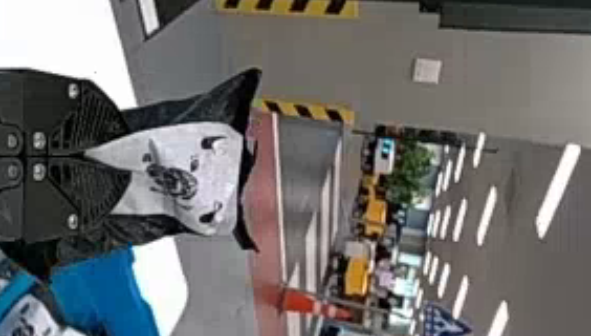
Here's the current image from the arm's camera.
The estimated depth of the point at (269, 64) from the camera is 2.59m.
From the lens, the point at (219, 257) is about 3.22m away.
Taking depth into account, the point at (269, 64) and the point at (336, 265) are 6.21m apart.
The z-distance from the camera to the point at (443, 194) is 8.64m.
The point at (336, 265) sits 8.27m from the camera.
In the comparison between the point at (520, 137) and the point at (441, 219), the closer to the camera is the point at (520, 137).
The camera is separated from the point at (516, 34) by 2.16m.
